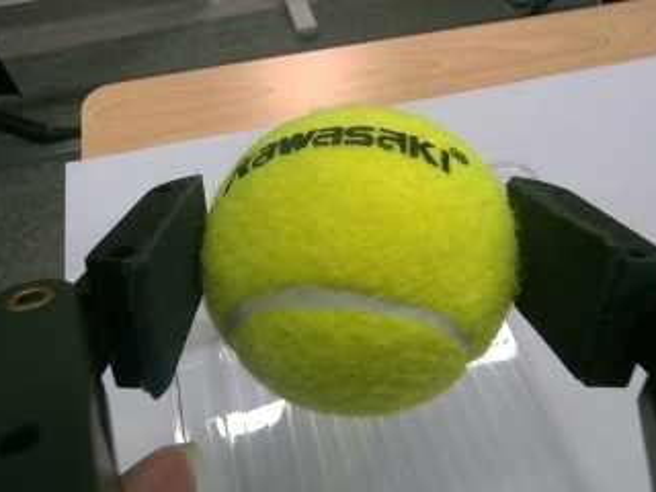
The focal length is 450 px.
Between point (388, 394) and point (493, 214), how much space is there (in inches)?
1.65

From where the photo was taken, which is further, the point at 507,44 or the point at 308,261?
the point at 507,44

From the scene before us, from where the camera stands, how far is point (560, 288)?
0.089m

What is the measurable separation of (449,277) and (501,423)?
0.155m

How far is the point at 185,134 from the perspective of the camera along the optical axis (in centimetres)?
33.5

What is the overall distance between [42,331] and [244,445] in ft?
0.485

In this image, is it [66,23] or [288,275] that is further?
[66,23]

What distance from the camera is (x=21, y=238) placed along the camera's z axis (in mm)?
1028

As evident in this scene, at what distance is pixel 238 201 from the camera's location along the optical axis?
3.61 inches

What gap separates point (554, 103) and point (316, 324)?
31.5 centimetres

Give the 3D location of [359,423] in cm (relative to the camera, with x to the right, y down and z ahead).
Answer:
(1.4, 8.0, 20.0)

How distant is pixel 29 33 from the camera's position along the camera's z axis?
1433mm

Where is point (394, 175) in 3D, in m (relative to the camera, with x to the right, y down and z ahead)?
(0.012, -0.013, 0.083)

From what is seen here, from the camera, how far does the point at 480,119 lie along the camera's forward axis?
31.2 cm

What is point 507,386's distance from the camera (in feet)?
0.699

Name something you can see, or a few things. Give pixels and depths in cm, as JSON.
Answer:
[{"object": "fuzzy yellow tennis ball", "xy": [357, 255], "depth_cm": 7.9}]

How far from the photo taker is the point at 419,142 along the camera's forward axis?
9.0 cm
